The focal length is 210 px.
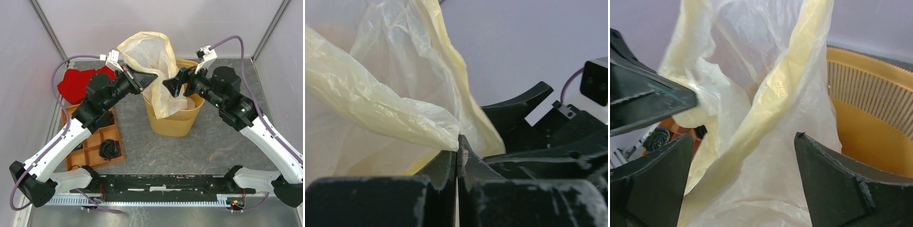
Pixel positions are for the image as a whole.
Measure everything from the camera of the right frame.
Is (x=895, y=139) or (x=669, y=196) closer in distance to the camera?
(x=669, y=196)

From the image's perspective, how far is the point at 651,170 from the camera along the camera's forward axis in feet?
0.262

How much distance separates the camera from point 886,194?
2.17 inches

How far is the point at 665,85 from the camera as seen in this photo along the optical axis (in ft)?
0.526

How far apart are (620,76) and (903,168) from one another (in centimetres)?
40.0

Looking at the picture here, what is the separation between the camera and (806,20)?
0.156 metres

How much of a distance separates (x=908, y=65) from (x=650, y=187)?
26.62 inches

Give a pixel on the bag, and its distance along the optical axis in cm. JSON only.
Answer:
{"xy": [769, 99], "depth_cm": 14.1}

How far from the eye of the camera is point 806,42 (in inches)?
6.14

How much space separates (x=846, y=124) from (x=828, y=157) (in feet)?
1.015

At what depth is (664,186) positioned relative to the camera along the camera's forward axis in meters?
0.093

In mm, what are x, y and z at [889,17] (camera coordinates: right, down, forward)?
(321, -242, 537)

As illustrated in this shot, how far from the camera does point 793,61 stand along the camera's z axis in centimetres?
15.3

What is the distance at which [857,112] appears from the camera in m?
0.339

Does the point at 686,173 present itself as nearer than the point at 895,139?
Yes

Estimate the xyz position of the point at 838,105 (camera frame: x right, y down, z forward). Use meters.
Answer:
(0.130, -0.014, 0.359)

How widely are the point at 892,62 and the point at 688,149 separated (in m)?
0.635

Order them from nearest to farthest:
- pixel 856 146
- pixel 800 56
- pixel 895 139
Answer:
pixel 800 56
pixel 895 139
pixel 856 146
